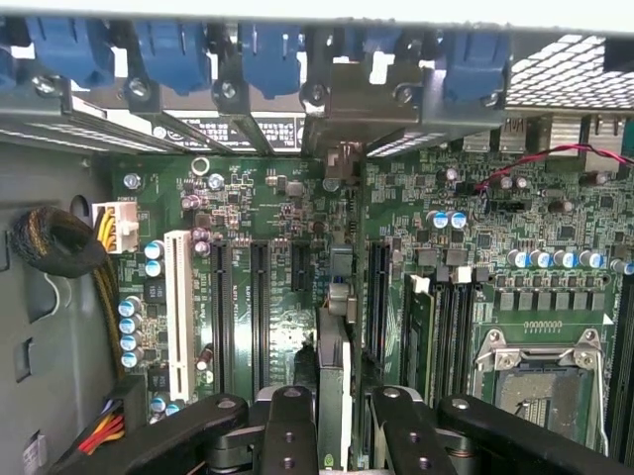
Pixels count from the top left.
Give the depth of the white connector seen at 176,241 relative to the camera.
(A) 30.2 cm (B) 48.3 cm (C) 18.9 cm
C
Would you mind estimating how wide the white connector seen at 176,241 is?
1.3 cm
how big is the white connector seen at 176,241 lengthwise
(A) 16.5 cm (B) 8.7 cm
B
